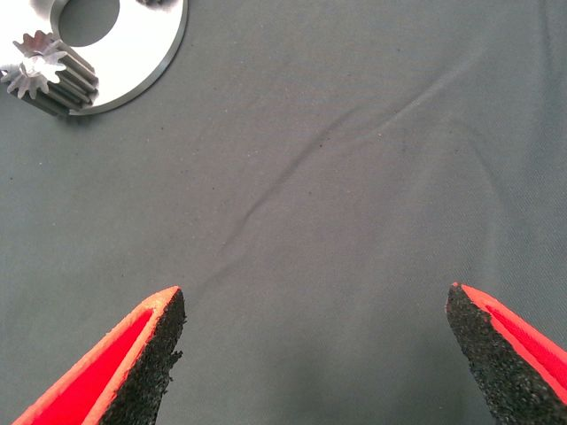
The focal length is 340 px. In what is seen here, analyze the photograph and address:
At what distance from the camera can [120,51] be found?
0.212 metres

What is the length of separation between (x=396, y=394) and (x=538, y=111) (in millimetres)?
172

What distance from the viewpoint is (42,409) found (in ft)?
0.194

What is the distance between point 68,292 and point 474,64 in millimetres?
270

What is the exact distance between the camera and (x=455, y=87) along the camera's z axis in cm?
19.4

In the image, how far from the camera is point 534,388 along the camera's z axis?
66 mm

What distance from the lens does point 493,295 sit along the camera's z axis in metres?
0.175

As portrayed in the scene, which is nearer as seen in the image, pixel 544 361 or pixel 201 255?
pixel 544 361

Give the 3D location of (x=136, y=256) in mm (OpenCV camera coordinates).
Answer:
(-86, 22, 196)

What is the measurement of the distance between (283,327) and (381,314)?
2.07 inches

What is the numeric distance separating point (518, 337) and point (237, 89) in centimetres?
18.7

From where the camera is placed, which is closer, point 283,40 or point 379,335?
point 379,335

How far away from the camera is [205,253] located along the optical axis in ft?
0.634

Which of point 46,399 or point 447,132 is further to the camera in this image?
point 447,132

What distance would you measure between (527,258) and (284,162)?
13.9cm

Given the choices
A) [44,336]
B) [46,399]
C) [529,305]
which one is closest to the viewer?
[46,399]

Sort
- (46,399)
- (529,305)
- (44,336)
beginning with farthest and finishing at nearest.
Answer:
(44,336) → (529,305) → (46,399)

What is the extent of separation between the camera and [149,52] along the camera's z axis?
0.210 m

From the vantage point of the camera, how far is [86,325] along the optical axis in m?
0.193

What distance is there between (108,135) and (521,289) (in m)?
0.251

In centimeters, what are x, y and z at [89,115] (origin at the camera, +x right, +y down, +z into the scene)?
(-12.5, -6.5, 21.4)

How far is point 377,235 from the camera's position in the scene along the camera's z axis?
7.31 inches

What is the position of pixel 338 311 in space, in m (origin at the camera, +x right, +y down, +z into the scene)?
(0.028, 0.049, 0.182)
